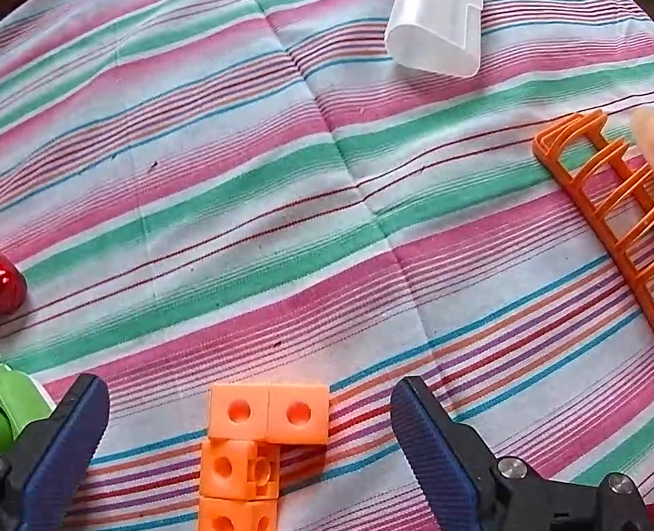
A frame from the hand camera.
Report the point-to-point distance between point (x=157, y=28) and point (x=350, y=370). [cm] Answer: 24.4cm
Between point (x=157, y=28) and point (x=350, y=370), what's closest to the camera? Answer: Point (x=350, y=370)
Which sits in front relative to the camera, point (x=232, y=197) or point (x=37, y=121)? Answer: Point (x=232, y=197)
How far is point (x=418, y=269) from where the picture was taken in cm? Answer: 16.7cm
